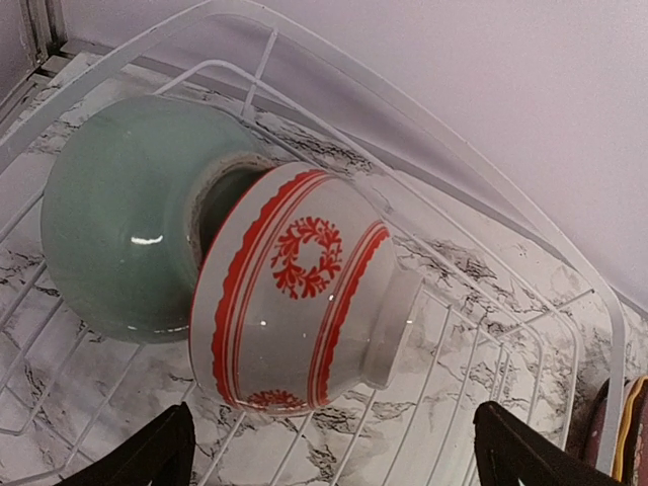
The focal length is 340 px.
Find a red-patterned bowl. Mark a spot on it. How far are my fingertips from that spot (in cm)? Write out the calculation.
Where the fingertips would meet: at (333, 427), depth ≈ 9.3 cm
Red-patterned bowl: at (305, 298), depth ≈ 10.1 cm
Ahead = object depth - fingertip depth = 10.1 - 9.3 = 0.8 cm
Right of the fingertips ≈ -0.8 cm
Down from the fingertips ≈ -3.9 cm
Total distance = sqrt(ahead^2 + right^2 + down^2) = sqrt(0.8^2 + (-0.8)^2 + (-3.9)^2) = 4.1 cm
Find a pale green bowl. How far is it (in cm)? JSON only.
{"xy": [147, 179], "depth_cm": 9.9}
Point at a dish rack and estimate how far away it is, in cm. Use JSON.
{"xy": [377, 81], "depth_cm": 14.6}
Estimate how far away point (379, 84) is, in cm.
14.7
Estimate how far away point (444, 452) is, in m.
0.209
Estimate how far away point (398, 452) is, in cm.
19.8
